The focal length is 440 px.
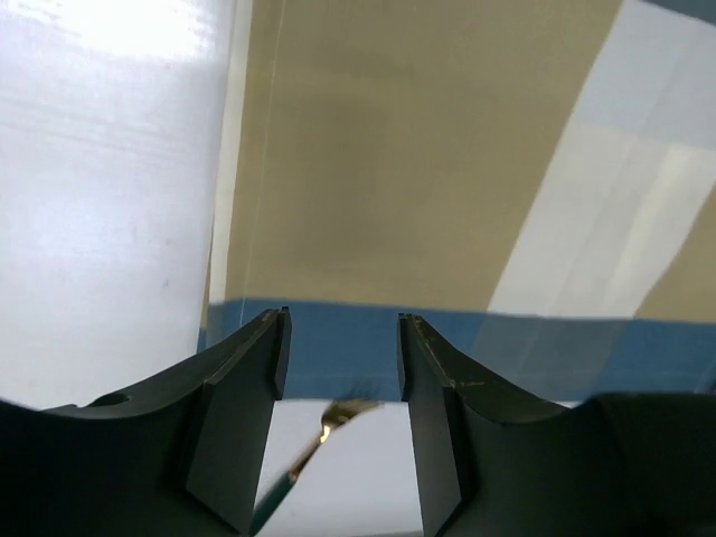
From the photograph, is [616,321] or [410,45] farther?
[616,321]

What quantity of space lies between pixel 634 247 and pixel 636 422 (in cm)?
33.3

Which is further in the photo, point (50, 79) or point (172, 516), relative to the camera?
point (50, 79)

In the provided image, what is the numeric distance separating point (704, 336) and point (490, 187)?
28.4 centimetres

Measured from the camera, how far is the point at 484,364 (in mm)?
340

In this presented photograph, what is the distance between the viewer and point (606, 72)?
0.241 m

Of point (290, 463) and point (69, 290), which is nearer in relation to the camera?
point (69, 290)

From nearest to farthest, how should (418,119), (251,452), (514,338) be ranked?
(251,452)
(418,119)
(514,338)

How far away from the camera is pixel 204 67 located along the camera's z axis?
197mm

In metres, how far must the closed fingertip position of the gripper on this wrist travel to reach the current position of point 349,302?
0.132

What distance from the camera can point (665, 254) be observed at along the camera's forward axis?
32.4cm

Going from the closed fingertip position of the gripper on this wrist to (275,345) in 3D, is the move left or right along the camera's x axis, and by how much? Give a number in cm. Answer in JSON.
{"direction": "left", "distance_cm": 2.0}

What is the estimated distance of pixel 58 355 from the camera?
9.96 inches

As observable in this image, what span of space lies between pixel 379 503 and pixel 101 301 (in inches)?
12.02

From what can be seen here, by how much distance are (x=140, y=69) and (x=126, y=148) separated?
0.036 m

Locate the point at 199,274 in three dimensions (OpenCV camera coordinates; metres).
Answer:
(-0.089, 0.001, 0.248)

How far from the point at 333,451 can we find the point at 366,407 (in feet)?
0.169

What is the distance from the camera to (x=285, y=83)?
0.208 m

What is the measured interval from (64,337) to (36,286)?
0.035 metres

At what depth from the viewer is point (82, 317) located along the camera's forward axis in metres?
0.244

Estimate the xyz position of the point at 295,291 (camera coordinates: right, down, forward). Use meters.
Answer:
(-0.038, 0.011, 0.267)

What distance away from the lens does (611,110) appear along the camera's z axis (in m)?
0.253

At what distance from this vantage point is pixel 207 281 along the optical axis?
0.824ft

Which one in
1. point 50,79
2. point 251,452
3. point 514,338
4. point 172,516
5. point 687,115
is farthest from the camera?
point 514,338

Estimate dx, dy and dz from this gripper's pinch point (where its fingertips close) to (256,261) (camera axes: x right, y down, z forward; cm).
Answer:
(-5.2, -2.3, 10.2)

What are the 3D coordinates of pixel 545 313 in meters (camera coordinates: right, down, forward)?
(0.140, 0.031, 0.326)

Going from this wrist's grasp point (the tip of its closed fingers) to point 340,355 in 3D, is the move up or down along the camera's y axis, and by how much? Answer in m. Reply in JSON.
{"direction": "down", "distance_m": 0.040}
